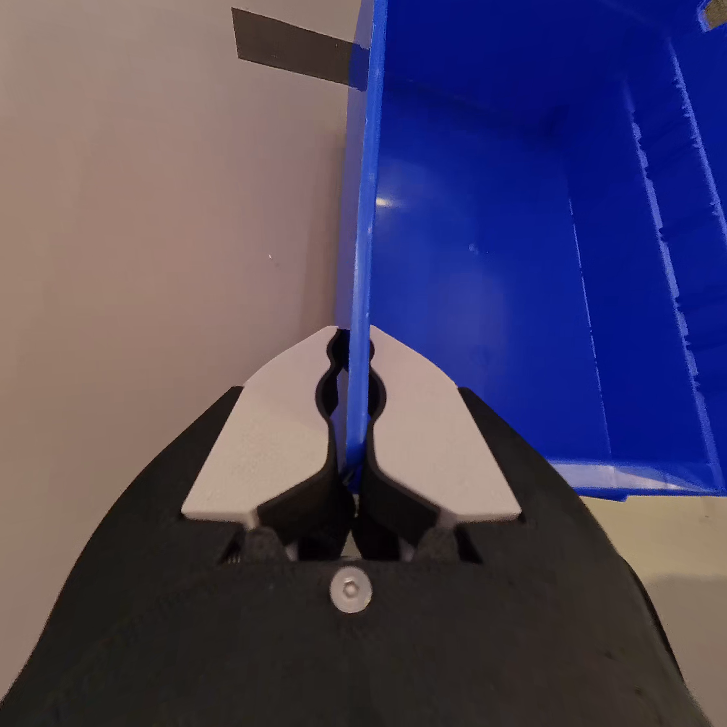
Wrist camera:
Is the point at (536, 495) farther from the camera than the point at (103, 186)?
No.
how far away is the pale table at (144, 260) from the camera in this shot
About 19.1 centimeters.
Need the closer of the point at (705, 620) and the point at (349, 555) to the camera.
The point at (349, 555).
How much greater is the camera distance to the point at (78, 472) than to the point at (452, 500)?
About 9.4 centimeters.
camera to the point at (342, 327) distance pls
About 12.5 centimeters.
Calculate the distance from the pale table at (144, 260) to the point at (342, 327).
About 14.4 centimeters.
